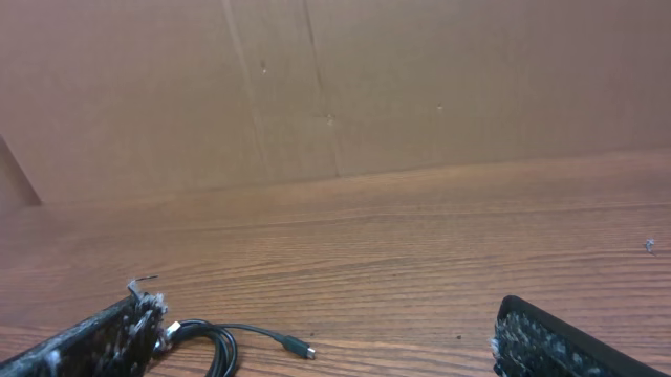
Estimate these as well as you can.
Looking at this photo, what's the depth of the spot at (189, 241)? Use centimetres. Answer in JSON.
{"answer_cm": 55.3}
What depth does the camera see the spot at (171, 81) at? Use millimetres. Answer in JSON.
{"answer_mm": 657}
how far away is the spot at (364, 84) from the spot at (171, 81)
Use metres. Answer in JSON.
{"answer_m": 0.376}
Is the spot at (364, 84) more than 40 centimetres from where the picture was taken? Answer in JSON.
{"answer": true}
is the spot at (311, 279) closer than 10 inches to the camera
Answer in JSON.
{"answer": false}
